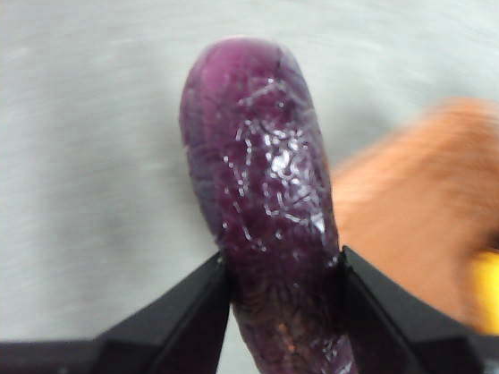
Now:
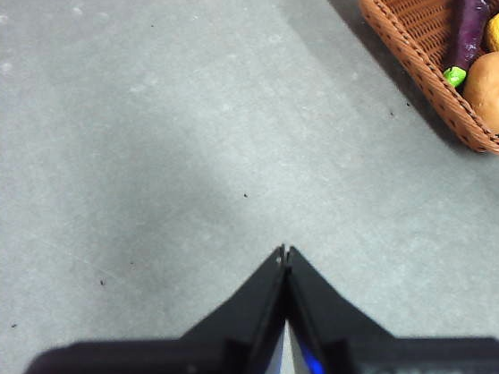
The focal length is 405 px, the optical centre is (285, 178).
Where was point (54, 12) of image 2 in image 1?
[79, 54]
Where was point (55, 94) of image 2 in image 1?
[68, 156]
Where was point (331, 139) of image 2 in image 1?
hidden
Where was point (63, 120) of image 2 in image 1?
[73, 190]
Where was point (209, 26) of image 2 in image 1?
hidden
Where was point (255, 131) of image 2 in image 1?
hidden
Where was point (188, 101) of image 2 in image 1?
hidden
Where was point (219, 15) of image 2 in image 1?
hidden
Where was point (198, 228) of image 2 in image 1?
hidden
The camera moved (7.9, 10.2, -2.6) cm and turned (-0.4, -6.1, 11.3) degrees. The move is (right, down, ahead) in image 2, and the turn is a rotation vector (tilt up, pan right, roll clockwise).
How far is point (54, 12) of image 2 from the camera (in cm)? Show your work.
Match in image 1: (79, 54)
Lens distortion: small
Without the rotation = (79, 54) rotated by (0.4, 6.1, -11.3) degrees = (111, 94)
Shift in y = 94 − 12 = 82 px
Pixels from centre = 94 − 178 = -84 px
Depth = (focal length × move down − pixels from centre × move ahead) / shift = (405 × 10.2 − (-84) × (-2.6)) / 82 = (4131 − 218.4) / 82 = 3912.6 / 82 = 47.7 cm
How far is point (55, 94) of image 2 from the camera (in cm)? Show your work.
Match in image 1: (68, 156)
Lens distortion: small
Without the rotation = (68, 156) rotated by (0.4, 6.1, -11.3) degrees = (120, 191)
Shift in y = 191 − 94 = 97 px
Pixels from centre = 191 − 178 = 13 px
Depth = (focal length × move down − pixels from centre × move ahead) / shift = (405 × 10.2 − 13 × (-2.6)) / 97 = (4131 − (-33.8)) / 97 = 4164.8 / 97 = 42.9 cm
